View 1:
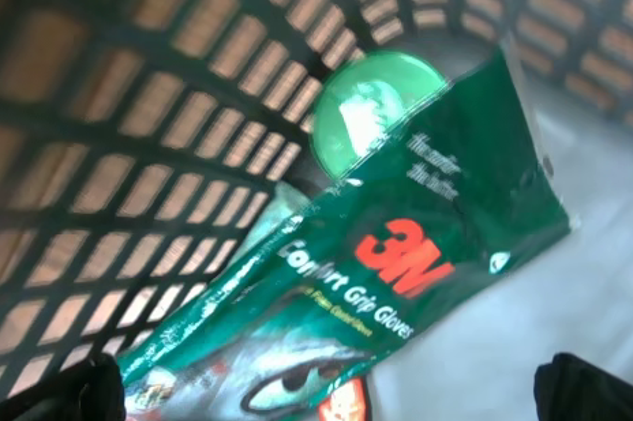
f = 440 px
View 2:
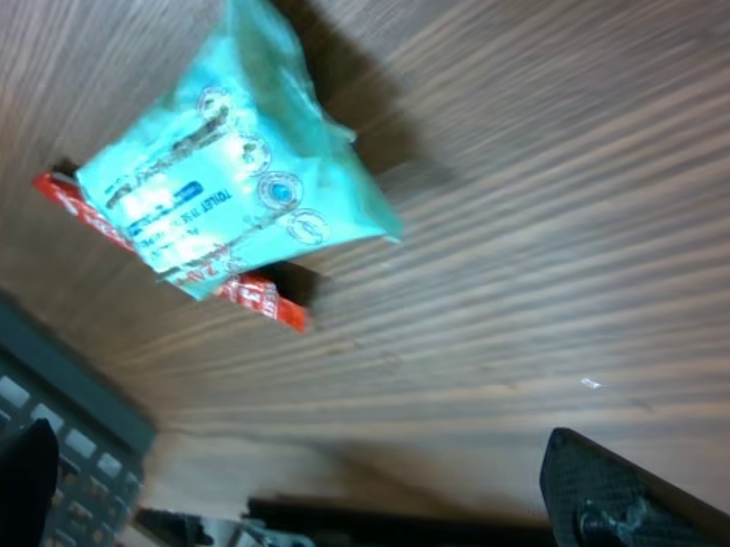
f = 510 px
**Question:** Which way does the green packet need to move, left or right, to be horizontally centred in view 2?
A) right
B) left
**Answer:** A

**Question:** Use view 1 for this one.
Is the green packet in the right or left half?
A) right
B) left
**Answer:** A

